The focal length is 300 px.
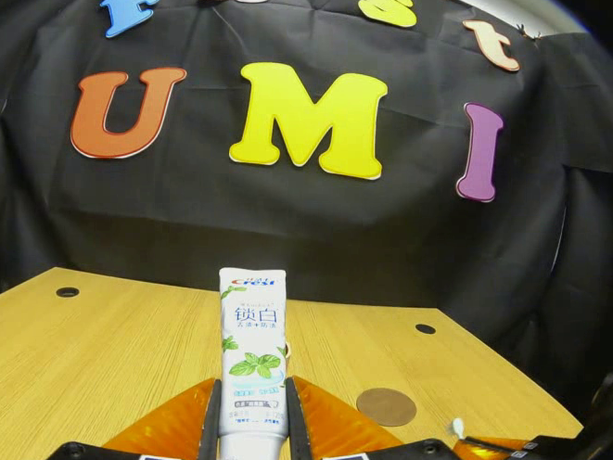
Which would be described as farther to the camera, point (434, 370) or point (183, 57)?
point (183, 57)

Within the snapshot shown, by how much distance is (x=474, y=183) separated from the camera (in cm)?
67.7

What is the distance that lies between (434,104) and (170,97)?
641 millimetres

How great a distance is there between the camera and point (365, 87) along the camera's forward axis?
0.632 m

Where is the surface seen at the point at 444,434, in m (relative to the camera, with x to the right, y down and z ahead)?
(0.199, 0.286, 0.266)

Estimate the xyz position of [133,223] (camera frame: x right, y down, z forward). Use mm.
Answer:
(-385, -24, 583)

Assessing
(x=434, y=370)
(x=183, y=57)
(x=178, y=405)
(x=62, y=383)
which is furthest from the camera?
(x=183, y=57)

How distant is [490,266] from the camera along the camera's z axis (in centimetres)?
72.1

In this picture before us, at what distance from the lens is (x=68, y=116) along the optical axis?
20.10 inches

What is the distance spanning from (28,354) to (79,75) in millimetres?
756

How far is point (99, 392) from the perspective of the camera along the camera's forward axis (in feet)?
0.767

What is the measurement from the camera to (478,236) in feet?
2.331

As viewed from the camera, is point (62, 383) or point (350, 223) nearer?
point (62, 383)

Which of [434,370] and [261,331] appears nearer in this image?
[261,331]

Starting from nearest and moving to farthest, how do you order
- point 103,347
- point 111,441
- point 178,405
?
point 111,441 → point 178,405 → point 103,347

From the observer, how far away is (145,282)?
60.0 cm

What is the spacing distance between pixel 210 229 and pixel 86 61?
0.651 meters

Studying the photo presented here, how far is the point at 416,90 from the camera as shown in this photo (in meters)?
0.644

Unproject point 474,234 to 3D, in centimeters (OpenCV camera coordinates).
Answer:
(45.5, -0.1, 70.9)

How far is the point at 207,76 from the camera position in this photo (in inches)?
23.40

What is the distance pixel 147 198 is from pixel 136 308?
27.4cm

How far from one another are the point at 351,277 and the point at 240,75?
60.4cm

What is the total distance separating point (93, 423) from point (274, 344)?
26.9 centimetres
